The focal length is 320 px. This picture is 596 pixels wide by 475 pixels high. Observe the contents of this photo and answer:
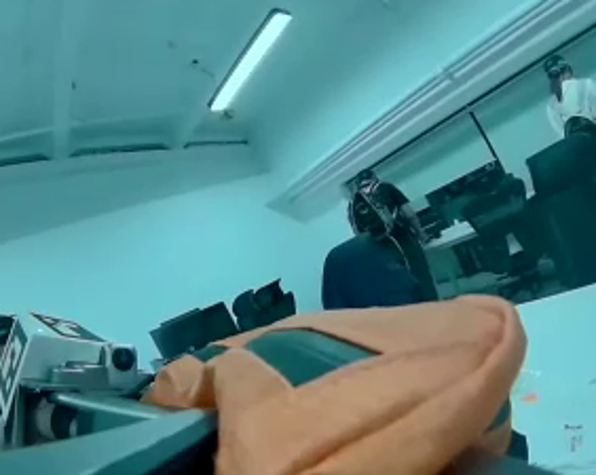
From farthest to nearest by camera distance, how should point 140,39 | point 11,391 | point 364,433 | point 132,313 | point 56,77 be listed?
1. point 132,313
2. point 140,39
3. point 56,77
4. point 11,391
5. point 364,433

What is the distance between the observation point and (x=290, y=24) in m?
2.85

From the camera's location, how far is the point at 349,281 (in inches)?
57.56

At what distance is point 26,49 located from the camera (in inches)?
67.08

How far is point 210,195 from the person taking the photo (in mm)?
3746

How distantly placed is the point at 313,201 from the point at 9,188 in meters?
3.62

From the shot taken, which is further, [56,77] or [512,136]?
[512,136]

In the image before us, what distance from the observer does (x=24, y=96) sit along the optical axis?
2.05 meters

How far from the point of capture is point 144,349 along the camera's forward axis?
8.542 feet

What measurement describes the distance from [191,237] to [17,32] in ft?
8.17

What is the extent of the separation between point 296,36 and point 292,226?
232.8 centimetres

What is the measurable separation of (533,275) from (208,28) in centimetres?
353.9

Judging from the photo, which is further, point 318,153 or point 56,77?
point 318,153

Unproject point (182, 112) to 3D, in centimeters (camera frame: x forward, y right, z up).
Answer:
(343.8, -131.8, 147.6)

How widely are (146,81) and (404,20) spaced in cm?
259.7

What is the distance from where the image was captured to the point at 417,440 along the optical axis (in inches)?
2.78

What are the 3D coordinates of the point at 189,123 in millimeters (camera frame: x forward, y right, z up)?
(3449, -1239, 1341)

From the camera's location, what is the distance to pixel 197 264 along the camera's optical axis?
326.1cm

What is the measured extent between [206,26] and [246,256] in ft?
8.04

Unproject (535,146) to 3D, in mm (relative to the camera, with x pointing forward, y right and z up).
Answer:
(2762, 2337, 883)

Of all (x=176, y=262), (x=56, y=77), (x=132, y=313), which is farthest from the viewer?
(x=176, y=262)

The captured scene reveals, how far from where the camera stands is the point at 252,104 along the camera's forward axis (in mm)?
3849

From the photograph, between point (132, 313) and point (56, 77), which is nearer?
point (56, 77)
